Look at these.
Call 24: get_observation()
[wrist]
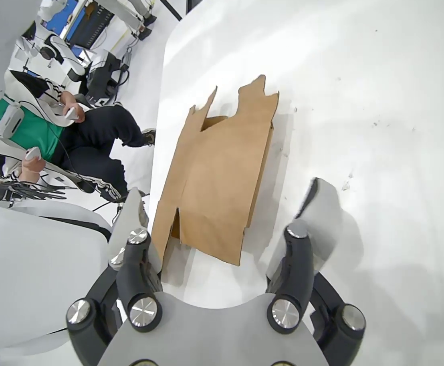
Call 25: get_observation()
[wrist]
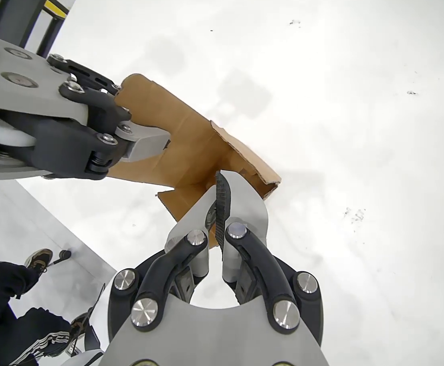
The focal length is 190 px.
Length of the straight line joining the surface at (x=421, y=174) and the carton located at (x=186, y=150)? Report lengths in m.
0.293
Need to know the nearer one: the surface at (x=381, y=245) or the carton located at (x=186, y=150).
carton located at (x=186, y=150)
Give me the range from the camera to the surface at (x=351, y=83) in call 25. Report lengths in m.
0.238
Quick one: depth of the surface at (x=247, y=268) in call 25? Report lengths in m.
0.073
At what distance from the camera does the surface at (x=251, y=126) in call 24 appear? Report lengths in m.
0.156
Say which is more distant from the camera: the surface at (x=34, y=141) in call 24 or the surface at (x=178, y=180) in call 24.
surface at (x=34, y=141) in call 24
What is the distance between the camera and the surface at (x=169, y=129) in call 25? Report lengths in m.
0.153
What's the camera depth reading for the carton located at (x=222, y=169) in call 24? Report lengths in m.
0.162
